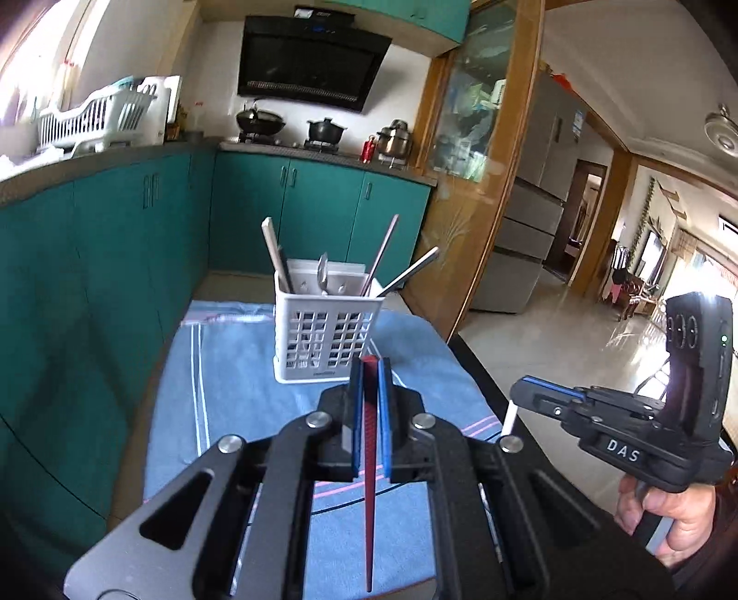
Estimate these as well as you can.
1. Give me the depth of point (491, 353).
Approximately 5.0 feet.
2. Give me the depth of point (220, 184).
Approximately 4.3 feet.
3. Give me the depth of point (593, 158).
Approximately 10.0 feet.
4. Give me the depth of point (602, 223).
Approximately 9.9 feet.
